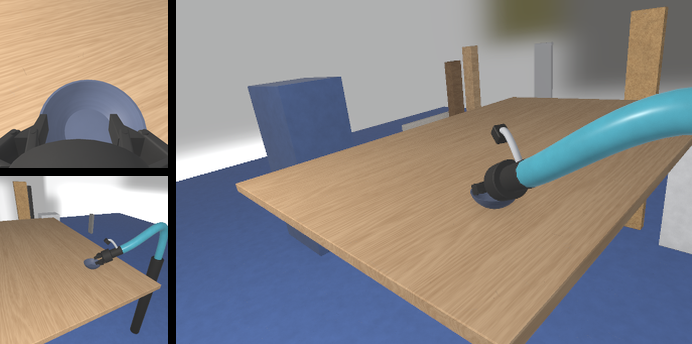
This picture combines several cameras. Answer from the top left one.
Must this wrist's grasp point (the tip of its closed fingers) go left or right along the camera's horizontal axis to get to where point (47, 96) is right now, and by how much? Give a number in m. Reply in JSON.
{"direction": "left", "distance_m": 0.051}

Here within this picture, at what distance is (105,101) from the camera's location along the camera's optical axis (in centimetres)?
19.6

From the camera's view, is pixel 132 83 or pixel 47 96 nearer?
pixel 47 96

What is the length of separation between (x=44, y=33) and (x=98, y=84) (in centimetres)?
20.8

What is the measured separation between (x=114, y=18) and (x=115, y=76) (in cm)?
20.4

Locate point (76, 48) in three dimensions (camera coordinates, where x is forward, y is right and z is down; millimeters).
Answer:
(289, -16, -73)

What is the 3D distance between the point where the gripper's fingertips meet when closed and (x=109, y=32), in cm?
26.1

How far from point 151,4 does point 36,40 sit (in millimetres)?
365

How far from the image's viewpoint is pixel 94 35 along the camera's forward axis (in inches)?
12.66

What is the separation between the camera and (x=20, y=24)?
1.116ft

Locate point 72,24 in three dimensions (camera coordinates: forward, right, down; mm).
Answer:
(350, -28, -149)

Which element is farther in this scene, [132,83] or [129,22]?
[129,22]

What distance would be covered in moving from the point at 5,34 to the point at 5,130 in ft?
0.772

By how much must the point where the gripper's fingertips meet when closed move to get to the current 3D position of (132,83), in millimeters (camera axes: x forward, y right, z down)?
(107, 86, -37)

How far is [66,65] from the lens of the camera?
25.7cm

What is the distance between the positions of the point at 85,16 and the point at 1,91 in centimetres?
28.8

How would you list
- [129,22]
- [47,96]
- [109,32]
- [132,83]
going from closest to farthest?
[47,96]
[132,83]
[109,32]
[129,22]

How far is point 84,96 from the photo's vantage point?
0.198m

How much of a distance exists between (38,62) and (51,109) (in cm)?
12.1

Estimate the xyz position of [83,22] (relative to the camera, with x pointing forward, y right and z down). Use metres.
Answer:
(0.357, -0.001, -0.156)

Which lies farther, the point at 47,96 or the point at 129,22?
the point at 129,22

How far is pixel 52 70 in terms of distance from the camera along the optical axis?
24.8 centimetres

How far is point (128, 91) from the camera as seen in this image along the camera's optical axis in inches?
8.97

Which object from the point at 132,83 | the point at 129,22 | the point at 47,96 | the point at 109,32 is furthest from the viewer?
the point at 129,22

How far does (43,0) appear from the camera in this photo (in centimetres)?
43.6

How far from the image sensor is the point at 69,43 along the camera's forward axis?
0.300 meters
